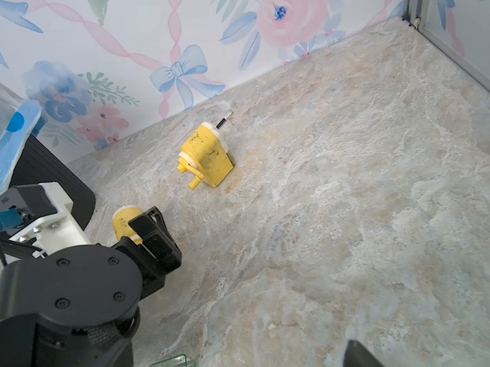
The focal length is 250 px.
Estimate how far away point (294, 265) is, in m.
0.321
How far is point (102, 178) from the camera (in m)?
0.617
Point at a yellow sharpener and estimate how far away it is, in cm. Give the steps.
Location: (206, 158)
Edge pixels: (180, 152), (228, 149)
Size in pixels = √((228 − 180)² + (152 − 149)²) = 48 px
Real size ≈ 8.0 cm
Distance = focal length × real size ÷ size in pixels = 250 × 8.0 ÷ 48 = 41.7 cm
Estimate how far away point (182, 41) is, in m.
0.563
